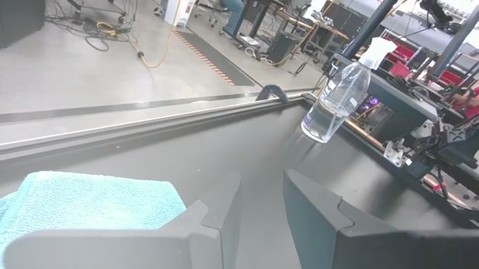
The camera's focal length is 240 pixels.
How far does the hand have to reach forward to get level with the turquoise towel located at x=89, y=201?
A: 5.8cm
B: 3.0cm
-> A
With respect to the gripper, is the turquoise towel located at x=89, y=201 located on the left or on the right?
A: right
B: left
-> B
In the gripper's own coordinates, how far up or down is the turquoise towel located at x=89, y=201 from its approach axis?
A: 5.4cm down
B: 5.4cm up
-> A
